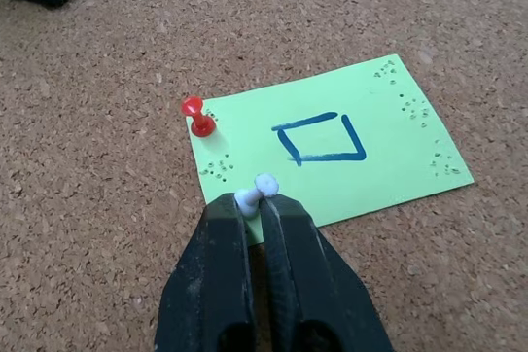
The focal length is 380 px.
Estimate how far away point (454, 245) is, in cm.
10.2
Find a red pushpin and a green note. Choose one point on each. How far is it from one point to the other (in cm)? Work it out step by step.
Red pushpin: at (202, 125), depth ≈ 12.0 cm
Green note: at (354, 142), depth ≈ 11.8 cm
Difference across the image ≈ 4.7 cm
Depth difference = 12.0 − 11.8 = 0.2 cm
Distance = √(difference across the image² + depth difference²) = √(4.7² + 0.2²) = 4.7 cm
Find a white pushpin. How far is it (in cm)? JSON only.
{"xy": [267, 188], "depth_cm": 10.0}
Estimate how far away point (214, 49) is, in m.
0.142
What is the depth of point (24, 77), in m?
0.139
